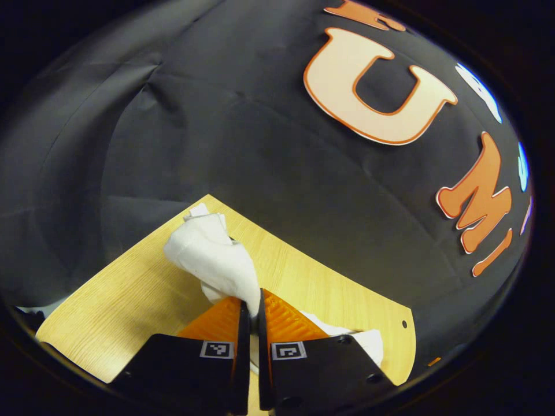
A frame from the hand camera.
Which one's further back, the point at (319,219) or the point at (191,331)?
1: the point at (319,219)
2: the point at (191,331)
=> 1: the point at (319,219)
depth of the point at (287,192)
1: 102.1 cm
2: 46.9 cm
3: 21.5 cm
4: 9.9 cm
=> 2: 46.9 cm
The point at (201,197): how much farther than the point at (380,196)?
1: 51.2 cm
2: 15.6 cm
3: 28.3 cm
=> 2: 15.6 cm
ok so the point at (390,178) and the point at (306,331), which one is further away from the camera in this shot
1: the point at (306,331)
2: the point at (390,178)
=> 2: the point at (390,178)
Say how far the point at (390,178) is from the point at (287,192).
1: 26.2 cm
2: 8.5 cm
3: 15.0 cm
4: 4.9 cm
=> 1: 26.2 cm
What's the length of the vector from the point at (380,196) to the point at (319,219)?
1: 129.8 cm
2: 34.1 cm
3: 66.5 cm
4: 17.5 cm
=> 4: 17.5 cm
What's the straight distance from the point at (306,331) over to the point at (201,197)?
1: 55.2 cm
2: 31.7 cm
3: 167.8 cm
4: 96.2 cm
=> 1: 55.2 cm
